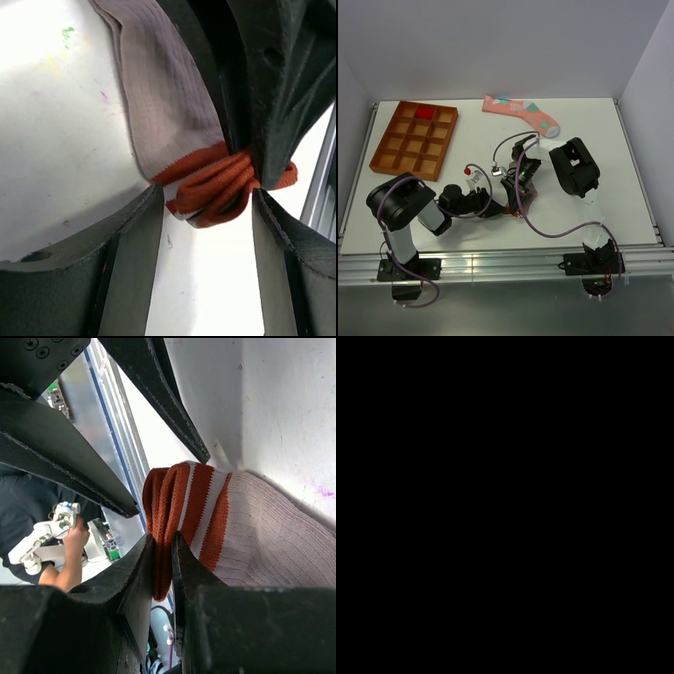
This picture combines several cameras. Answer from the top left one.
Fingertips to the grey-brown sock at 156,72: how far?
Around 74 mm to the grey-brown sock at 156,72.
